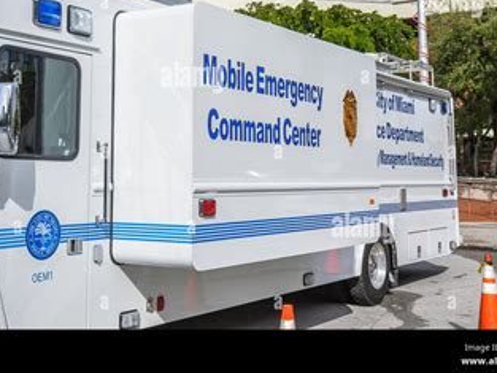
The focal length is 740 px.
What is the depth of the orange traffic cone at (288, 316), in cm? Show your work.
Edges: (287, 303), (287, 329)
Physical size ~ 17.4 cm
Apparent size = 329 - 303 = 26 px
Depth = focal length * physical size / apparent size = 740 * 17.4 / 26 = 495.2 cm
